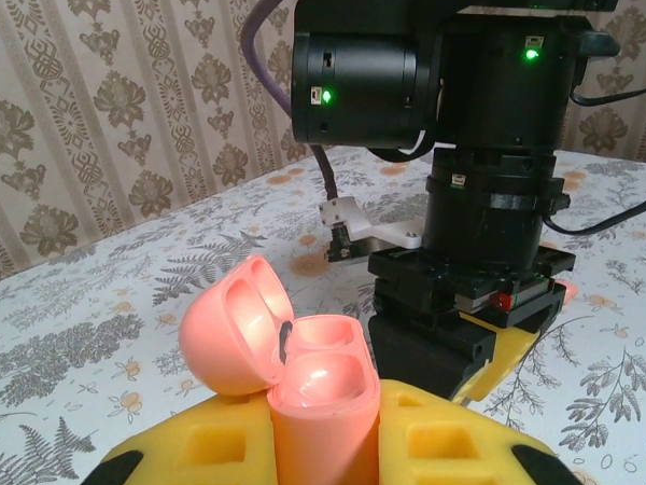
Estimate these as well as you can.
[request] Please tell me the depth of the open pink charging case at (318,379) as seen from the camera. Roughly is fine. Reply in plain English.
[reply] Relative to the camera, the open pink charging case at (318,379) sits at a depth of 8 centimeters.
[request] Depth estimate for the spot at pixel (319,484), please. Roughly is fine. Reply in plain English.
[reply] The spot at pixel (319,484) sits 7 centimeters from the camera.
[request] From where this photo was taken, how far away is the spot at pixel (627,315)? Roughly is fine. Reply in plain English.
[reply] The spot at pixel (627,315) sits 34 centimeters from the camera.
